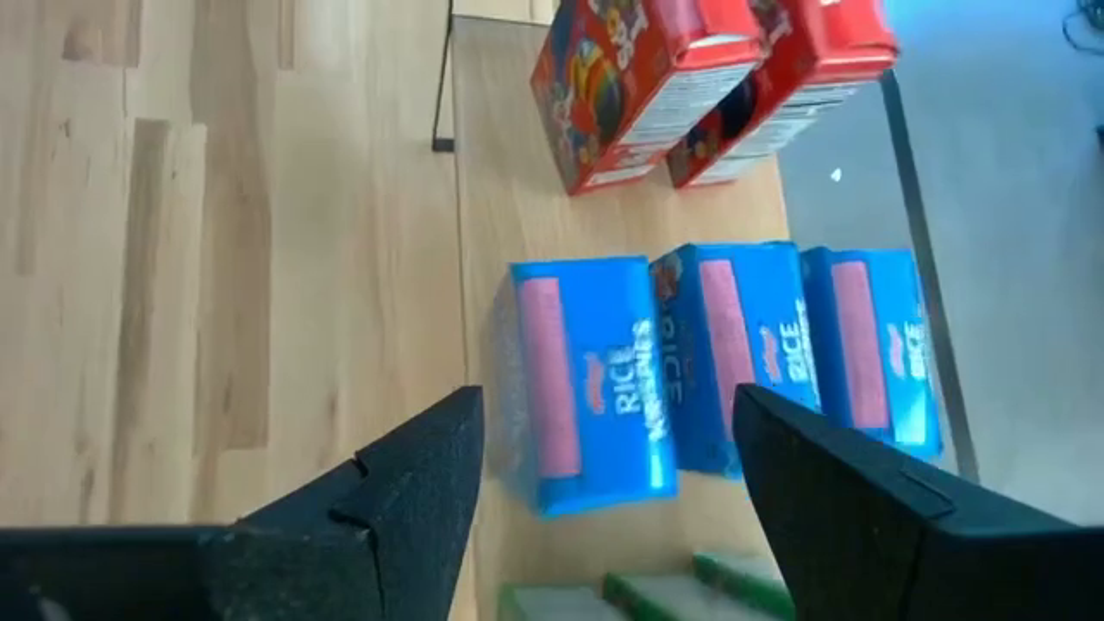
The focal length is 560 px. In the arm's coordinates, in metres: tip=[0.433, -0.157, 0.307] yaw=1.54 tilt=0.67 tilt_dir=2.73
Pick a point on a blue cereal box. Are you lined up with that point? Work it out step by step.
Blue cereal box: at (733, 321)
Going straight down, the gripper lands at: (555, 419)
Gap right in the picture ≈ 0.055 m
Gap up in the picture ≈ 0.030 m
Picture right, in the arm's axes = (cos(yaw), sin(yaw)) = (cos(1.54), sin(1.54)) = (0.031, 1.000)
Picture up, in the arm's axes = (-sin(yaw), cos(yaw)) = (-1.000, 0.031)
Move = gap right × picture right + gap up × picture up = 0.055 × (0.031, 1.000) + 0.030 × (-1.000, 0.031) = (-0.028, 0.056) m
New position = tip + move = (0.433, -0.157) + (-0.028, 0.056) = (0.405, -0.101) m
Length of the move = √((-0.028)² + 0.056²) = 0.063 m
Lined up (within 0.02 m)? 0.063 ≥ 0.02, so no
